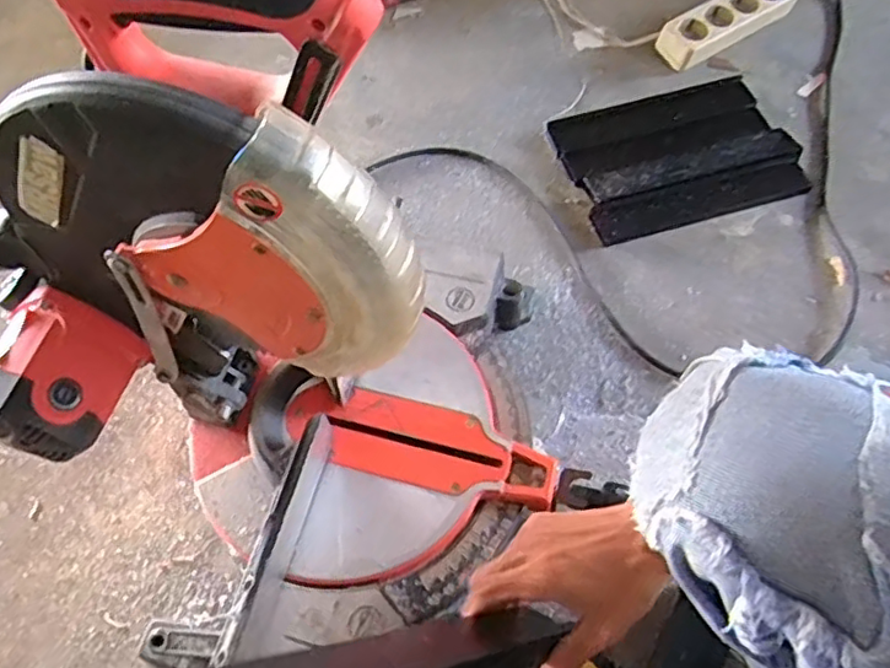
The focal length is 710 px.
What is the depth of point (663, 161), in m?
0.83
